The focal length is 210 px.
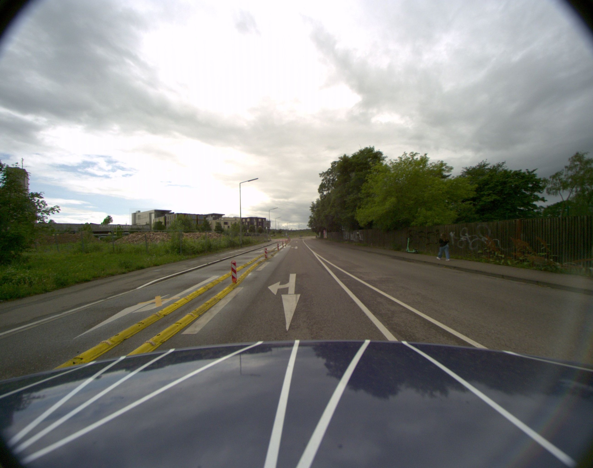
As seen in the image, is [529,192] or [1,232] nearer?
[1,232]

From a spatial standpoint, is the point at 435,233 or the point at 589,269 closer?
the point at 589,269

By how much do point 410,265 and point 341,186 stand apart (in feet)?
71.8

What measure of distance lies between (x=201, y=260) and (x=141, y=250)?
568 cm

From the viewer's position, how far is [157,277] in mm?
8595

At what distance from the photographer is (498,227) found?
32.8ft

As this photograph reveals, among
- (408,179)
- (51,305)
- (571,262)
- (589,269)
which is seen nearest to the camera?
(51,305)

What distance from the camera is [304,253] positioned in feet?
59.2

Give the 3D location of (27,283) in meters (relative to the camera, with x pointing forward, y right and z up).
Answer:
(6.09, -7.91, -1.38)

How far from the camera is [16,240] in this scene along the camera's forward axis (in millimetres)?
10288

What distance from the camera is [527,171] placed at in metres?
46.2

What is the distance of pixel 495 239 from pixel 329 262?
26.9 feet

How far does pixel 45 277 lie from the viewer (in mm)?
6574

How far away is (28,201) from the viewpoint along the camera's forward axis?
34.7 feet

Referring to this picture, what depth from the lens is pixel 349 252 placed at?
754 inches

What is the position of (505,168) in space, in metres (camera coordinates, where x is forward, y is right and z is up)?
(50.45, 50.40, 16.54)

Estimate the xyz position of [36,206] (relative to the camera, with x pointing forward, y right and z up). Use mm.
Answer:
(10981, -13783, 1574)

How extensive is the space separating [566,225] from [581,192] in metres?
68.1

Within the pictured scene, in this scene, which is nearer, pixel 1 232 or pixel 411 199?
pixel 1 232

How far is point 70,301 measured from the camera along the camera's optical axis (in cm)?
566

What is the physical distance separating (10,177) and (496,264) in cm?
2399

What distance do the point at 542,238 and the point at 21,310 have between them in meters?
16.9

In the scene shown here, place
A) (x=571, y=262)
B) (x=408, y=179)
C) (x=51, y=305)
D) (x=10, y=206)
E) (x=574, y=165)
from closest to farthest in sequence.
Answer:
(x=51, y=305) → (x=571, y=262) → (x=10, y=206) → (x=408, y=179) → (x=574, y=165)
